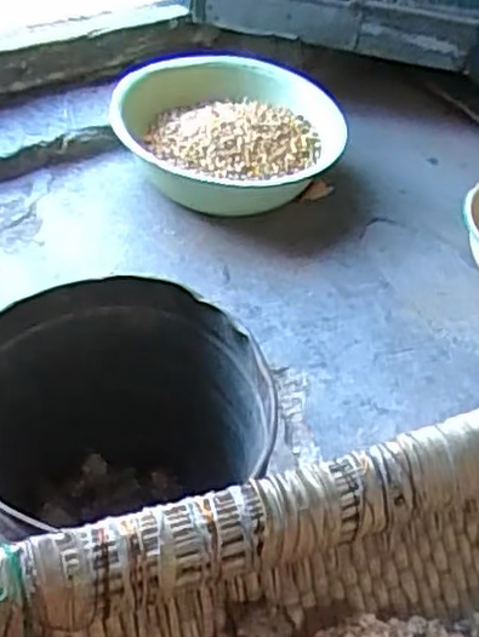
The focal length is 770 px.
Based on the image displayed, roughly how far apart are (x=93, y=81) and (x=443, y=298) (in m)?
0.65

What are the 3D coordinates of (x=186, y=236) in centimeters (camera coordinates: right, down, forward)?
(-7.8, -11.9, 112.0)

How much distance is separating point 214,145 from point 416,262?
34.8 cm

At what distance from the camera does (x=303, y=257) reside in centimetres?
112.1

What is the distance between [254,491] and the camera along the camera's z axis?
365 millimetres

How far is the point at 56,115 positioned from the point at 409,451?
96.6 cm

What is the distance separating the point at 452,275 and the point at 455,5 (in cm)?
44.4

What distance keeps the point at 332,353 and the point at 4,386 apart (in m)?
0.50

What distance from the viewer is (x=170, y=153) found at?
1169 millimetres

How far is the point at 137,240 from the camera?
3.630ft

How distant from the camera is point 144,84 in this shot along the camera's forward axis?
1.24m

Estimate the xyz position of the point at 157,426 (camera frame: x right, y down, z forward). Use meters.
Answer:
(-0.080, 0.105, 0.740)

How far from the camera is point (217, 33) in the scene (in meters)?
1.32

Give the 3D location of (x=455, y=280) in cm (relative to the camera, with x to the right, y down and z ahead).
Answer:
(31.6, -5.5, 113.8)

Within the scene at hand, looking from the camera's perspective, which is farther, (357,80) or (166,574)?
(357,80)

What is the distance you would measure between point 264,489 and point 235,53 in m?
1.07

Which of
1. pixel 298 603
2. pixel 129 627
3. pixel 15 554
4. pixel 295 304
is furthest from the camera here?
pixel 295 304

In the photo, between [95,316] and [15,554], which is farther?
[95,316]

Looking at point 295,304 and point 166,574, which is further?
point 295,304

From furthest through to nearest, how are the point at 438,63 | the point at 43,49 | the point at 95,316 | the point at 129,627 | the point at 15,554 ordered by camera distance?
the point at 438,63 > the point at 43,49 > the point at 95,316 > the point at 129,627 > the point at 15,554

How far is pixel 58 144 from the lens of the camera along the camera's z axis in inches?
45.01

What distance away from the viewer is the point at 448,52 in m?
1.29

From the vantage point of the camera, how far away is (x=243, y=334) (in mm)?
603
